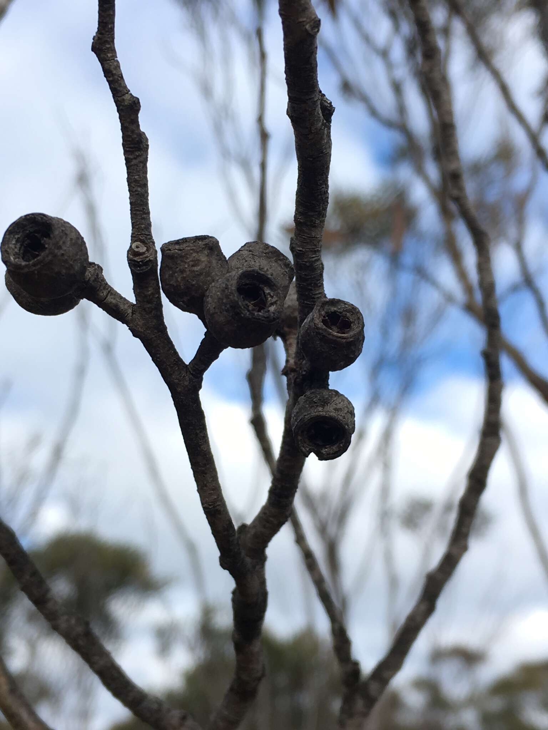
farther of the thin twig at <309, 555> and the open seed capsule at <191, 271> - the thin twig
the dark brown stem at <204, 356> depth (from camera) - 6 in
